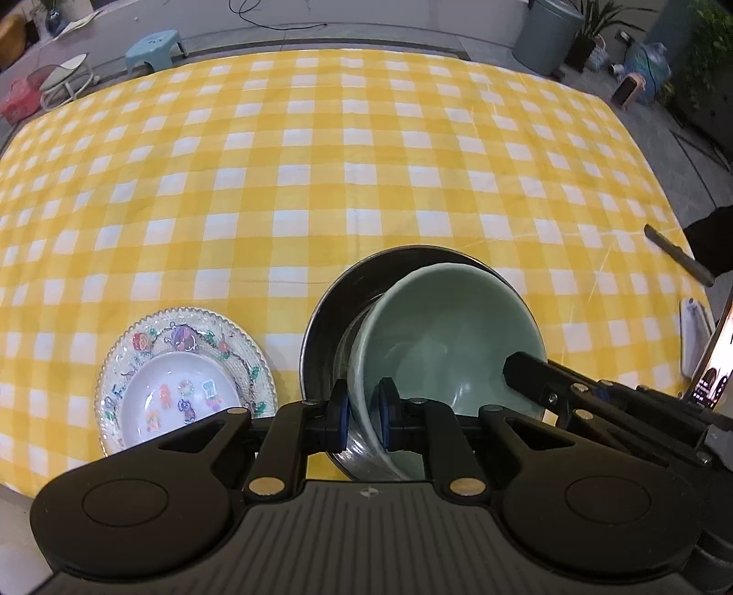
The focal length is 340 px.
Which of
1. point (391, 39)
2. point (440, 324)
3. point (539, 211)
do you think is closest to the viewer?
point (440, 324)

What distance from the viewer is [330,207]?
0.276m

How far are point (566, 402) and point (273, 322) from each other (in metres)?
0.191

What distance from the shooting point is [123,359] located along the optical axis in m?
0.207

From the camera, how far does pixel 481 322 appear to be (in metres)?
0.150

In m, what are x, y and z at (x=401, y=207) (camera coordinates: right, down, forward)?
(0.030, -0.085, 0.282)

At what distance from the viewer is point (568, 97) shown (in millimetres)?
413

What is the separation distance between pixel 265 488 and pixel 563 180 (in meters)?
0.403

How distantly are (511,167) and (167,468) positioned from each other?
0.372 metres

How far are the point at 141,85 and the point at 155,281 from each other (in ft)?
1.182

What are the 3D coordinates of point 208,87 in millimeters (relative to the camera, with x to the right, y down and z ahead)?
(-200, -280, 337)

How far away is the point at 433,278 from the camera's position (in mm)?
136

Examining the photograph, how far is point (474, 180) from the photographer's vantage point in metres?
0.303

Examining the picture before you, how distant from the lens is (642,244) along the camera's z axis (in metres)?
0.309

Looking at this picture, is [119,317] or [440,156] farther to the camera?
[440,156]

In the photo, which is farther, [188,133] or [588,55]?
[588,55]

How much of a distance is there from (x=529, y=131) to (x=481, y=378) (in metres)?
0.348

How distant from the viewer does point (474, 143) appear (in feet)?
1.059

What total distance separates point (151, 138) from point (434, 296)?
0.368m

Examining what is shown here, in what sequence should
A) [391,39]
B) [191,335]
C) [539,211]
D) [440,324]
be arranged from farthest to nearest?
[391,39] → [539,211] → [191,335] → [440,324]

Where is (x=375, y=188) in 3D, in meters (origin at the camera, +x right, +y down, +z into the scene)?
(0.009, -0.103, 0.287)

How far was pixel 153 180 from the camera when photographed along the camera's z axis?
27.8cm

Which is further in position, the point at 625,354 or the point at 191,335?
the point at 625,354
